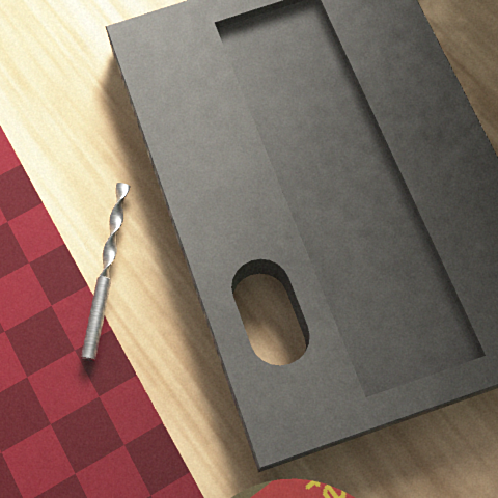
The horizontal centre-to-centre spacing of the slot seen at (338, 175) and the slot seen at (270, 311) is 5.6 cm.
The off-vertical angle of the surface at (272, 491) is 90°.
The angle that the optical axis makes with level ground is 71°.
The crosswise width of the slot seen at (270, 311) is 2.0 cm.
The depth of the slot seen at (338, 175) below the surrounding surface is 0.5 cm.
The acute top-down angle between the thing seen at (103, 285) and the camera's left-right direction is 82°.
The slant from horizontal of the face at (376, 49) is 0°.
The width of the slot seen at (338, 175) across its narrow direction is 4.2 cm.
